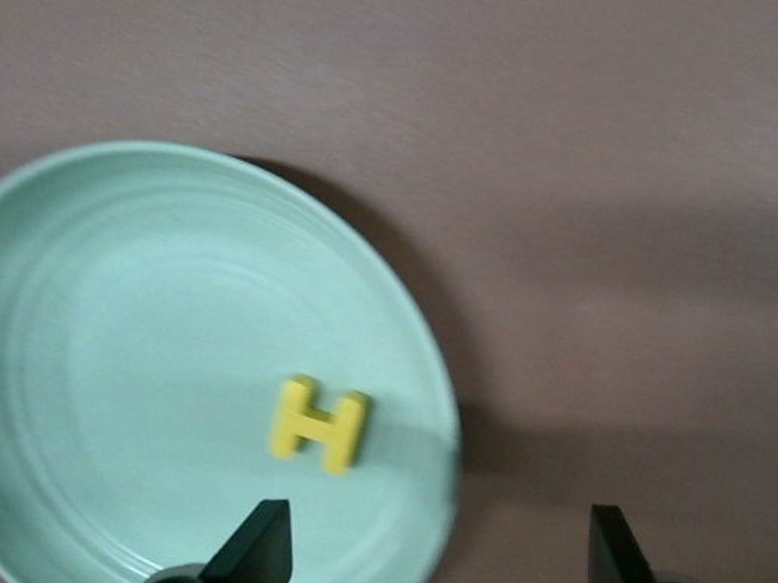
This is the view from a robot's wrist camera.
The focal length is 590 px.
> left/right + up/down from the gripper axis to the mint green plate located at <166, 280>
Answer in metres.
You'd move 0.104 m to the left and 0.071 m up.
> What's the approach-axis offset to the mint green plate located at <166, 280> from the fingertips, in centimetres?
5.7 cm ahead.
